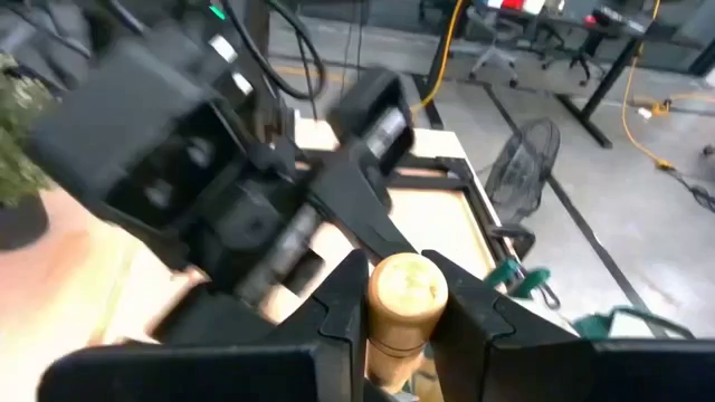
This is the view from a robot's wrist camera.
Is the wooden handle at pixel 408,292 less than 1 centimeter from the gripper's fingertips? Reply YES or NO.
NO
